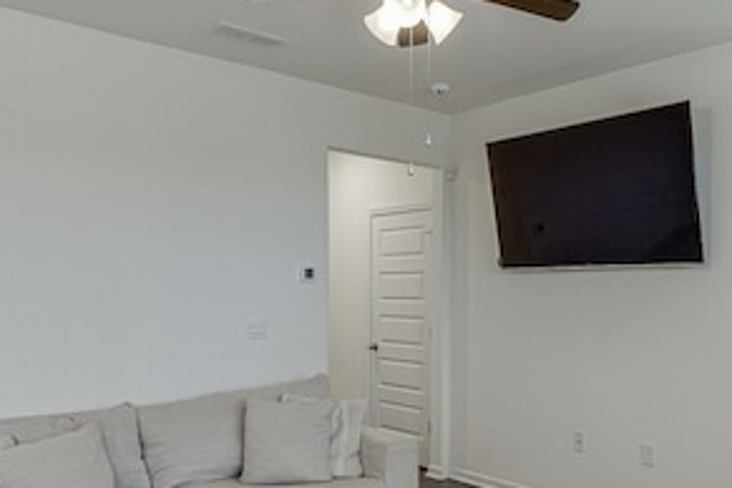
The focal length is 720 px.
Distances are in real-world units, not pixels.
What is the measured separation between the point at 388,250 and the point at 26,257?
273 cm

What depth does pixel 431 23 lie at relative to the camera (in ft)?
8.15

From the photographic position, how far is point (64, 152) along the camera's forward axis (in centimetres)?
370

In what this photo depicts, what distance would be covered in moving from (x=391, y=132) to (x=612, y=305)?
1.85 meters

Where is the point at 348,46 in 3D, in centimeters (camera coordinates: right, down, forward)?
(-6, -100, 384)

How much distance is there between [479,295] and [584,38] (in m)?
1.93

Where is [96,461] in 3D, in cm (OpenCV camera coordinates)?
(-109, 91, 307)

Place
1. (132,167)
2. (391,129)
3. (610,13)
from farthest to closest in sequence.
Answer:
(391,129)
(132,167)
(610,13)

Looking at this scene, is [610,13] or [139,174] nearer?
[610,13]

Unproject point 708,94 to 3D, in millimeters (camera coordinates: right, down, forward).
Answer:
(1808, -781, 3681)

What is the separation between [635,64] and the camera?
13.0ft

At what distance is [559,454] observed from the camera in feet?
14.1

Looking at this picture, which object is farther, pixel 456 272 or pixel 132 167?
pixel 456 272

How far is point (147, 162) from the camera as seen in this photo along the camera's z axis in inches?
155

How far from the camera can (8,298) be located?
3.52 metres

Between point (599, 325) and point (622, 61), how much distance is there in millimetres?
1500

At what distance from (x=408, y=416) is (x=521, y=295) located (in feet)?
4.83

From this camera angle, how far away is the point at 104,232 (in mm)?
3784

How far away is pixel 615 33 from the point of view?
352cm

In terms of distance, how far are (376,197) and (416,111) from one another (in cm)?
99

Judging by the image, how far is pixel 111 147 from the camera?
3835 mm

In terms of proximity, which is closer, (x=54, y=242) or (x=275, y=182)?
(x=54, y=242)

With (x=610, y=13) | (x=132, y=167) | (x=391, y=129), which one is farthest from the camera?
(x=391, y=129)
